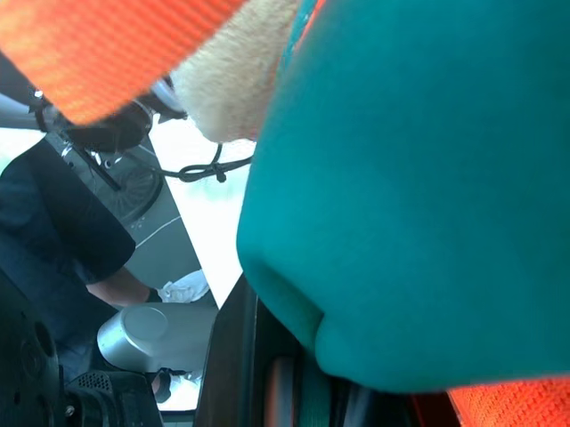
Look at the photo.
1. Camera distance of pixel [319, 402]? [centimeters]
Around 6.0 centimeters.
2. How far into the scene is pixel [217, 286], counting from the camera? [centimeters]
Around 26.0 centimeters.
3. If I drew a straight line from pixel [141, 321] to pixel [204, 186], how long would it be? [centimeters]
Around 18.3 centimeters.
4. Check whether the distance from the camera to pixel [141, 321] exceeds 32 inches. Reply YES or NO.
NO.
